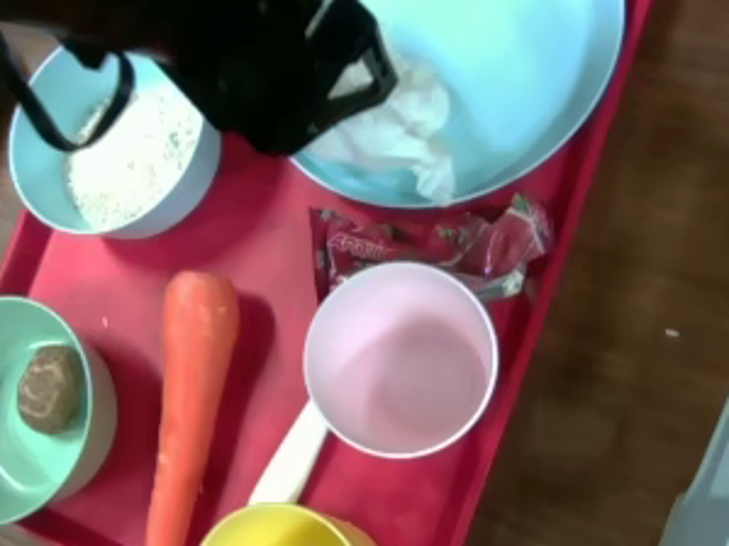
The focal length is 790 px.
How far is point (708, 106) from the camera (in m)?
0.368
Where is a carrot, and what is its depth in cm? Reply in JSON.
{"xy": [198, 298], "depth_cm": 38.8}
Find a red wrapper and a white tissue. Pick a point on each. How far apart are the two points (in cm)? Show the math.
Red wrapper: at (474, 247), depth ≈ 35.1 cm
White tissue: at (388, 137), depth ≈ 38.7 cm
Gap across the image ≈ 6.8 cm
Depth gap = 38.7 - 35.1 = 3.6 cm
Straight-line distance = √(gap across the image² + depth gap²) = √(6.8² + 3.6²) = 7.7 cm
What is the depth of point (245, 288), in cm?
42.4
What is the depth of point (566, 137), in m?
0.366
